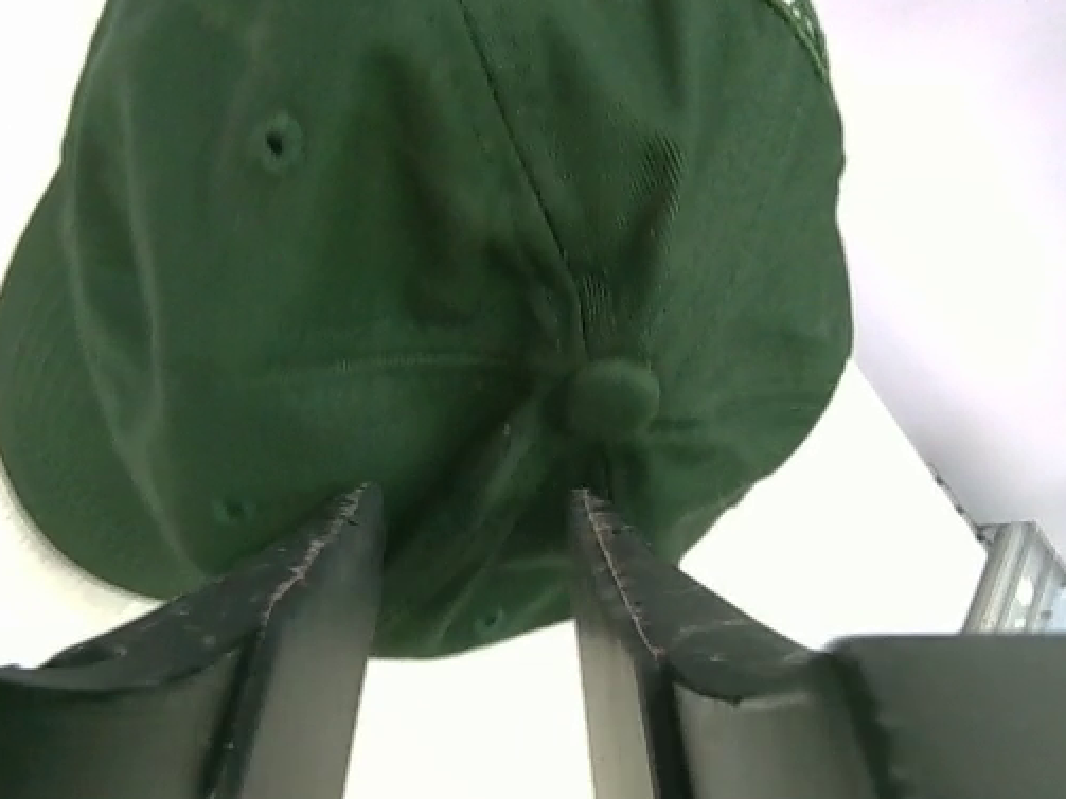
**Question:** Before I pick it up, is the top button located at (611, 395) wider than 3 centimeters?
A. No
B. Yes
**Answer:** A. No

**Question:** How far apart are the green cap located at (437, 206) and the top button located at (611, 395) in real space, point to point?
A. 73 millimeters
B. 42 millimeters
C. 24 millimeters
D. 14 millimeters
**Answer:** B. 42 millimeters

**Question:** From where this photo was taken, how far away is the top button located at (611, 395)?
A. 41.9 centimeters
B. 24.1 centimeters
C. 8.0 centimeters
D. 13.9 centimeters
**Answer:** D. 13.9 centimeters

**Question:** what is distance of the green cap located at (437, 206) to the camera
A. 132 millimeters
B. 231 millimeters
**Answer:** A. 132 millimeters

